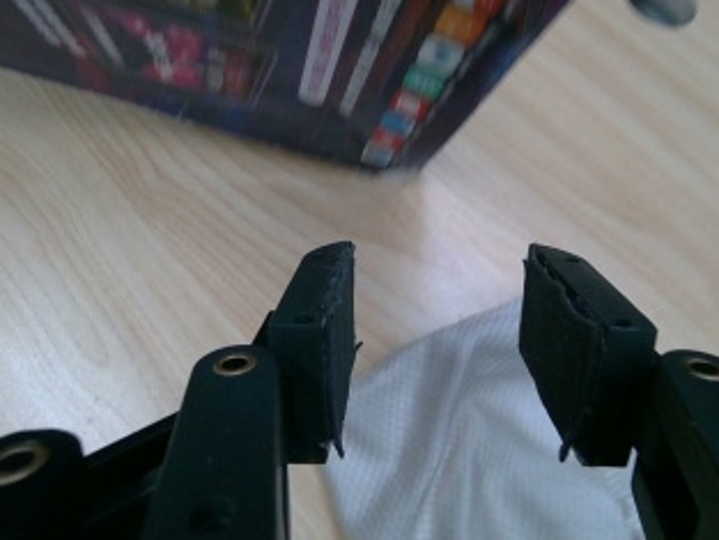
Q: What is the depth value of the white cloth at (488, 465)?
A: 19.9 cm
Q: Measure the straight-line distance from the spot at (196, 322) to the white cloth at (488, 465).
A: 13.4 cm
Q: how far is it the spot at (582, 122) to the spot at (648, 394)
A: 23.6 cm
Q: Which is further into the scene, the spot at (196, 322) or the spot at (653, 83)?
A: the spot at (653, 83)
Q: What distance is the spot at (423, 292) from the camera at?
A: 22.5 cm
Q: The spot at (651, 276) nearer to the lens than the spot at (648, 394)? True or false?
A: false
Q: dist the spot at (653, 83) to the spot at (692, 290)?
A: 13.0 cm
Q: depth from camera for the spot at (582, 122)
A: 26.6 cm
